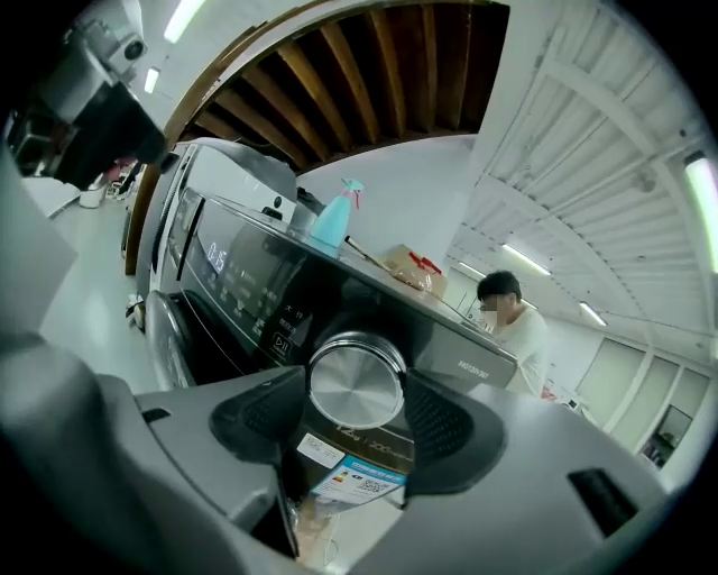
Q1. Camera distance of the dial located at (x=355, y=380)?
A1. About 8.7 cm.

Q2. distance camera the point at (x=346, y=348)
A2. 8.8 cm from the camera.

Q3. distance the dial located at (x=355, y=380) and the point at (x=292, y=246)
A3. 10.6 cm

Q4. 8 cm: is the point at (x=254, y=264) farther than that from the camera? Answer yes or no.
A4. Yes

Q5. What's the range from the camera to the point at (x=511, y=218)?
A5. Around 234.5 cm.

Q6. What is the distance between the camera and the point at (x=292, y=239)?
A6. Roughly 13.0 cm.

